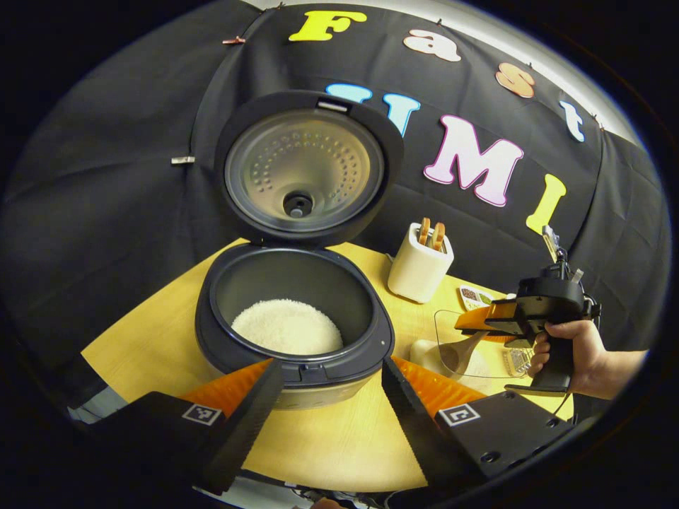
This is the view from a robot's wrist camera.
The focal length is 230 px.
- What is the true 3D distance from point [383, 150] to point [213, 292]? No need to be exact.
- 11 inches
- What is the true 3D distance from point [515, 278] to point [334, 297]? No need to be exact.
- 37 inches
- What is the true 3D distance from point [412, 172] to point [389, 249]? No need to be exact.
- 13 inches
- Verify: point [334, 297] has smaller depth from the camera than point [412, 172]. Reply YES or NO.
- YES
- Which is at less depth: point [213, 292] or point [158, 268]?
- point [213, 292]
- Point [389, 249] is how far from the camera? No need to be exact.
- 33 inches
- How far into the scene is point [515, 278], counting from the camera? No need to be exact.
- 32 inches
